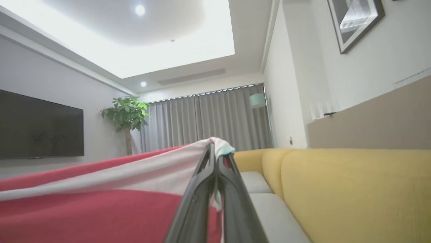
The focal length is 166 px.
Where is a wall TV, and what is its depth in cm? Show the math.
Location: (40, 125)
Edges: (42, 99), (42, 158)
Span in the image = 158 - 99 = 59 px
Real span ≈ 70.8 cm
Depth = focal length * real span / span in the image = 166 * 70.8 / 59 = 199.2 cm
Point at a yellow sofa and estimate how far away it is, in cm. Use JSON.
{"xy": [336, 188], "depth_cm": 49.5}
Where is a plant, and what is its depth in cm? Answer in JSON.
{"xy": [126, 115], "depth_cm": 302.7}
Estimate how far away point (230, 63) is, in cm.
318.7
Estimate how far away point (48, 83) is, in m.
2.102
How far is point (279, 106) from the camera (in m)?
2.423
